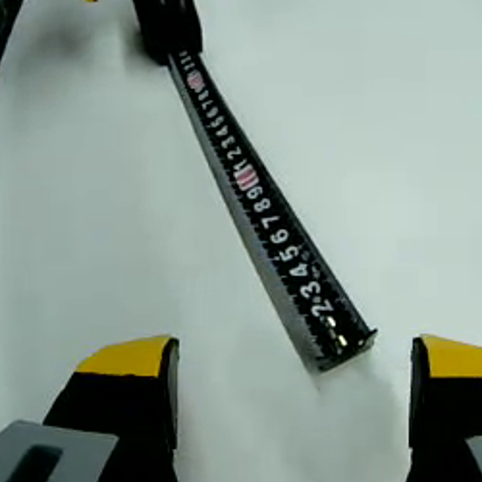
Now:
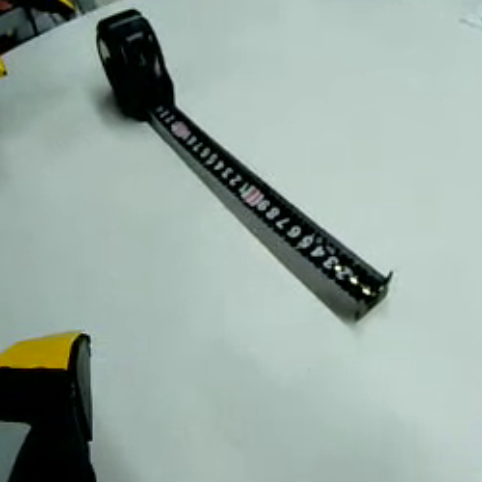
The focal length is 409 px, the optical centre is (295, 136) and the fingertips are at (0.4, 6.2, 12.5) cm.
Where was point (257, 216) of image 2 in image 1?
[243, 206]
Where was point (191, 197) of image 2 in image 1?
[188, 165]
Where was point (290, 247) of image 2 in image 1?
[267, 257]
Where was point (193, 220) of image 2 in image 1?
[182, 194]
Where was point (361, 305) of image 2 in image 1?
[328, 359]
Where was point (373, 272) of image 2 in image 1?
[358, 319]
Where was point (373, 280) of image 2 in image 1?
[355, 329]
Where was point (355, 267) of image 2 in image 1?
[338, 304]
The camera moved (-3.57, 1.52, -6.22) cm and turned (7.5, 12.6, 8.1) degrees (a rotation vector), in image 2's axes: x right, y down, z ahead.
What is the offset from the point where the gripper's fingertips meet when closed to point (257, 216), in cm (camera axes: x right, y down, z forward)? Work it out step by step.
Match in image 1: (243, 206)
Lens distortion: small
With the camera's turn undone = (243, 206) rotated by (-7.5, -12.6, -8.1) degrees = (160, 282)
Disparity in x = 160 - 257 = -97 px
Pixels from centre = 160 - 295 = -135 px
Depth = (focal length * move right - pixels from centre * move ahead) / disparity = (409 * (-3.57) - (-135) * (-6.22)) / (-97) = (-1460.13 - 839.7) / (-97) = -2299.83 / (-97) = 23.7 cm
Right of the camera ~ -2.2 cm
Down from the camera ~ 4.8 cm
From the fingertips = (right, down, depth) - fingertips = (-2.2, 4.8, 23.7) - (0.4, 6.2, 12.5) = (-2.6, -1.4, 11.2) cm
Would closing now pinch that exact spot? no
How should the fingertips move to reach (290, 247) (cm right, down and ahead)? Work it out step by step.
Match in image 1: (267, 257)
Lens distortion: small
With the camera's turn undone = (267, 257) rotated by (-7.5, -12.6, -8.1) degrees = (193, 333)
Disparity in x = 193 - 290 = -97 px
Pixels from centre = 193 - 295 = -102 px
Depth = (focal length * move right - pixels from centre * move ahead) / disparity = (409 * (-3.57) - (-102) * (-6.22)) / (-97) = (-1460.13 - 634.44) / (-97) = -2094.57 / (-97) = 21.6 cm
Right of the camera ~ -0.3 cm
Down from the camera ~ 6.0 cm
From the fingertips = (right, down, depth) - fingertips = (-0.3, 6.0, 21.6) - (0.4, 6.2, 12.5) = (-0.7, -0.2, 9.1) cm
Would closing now pinch that exact spot? no
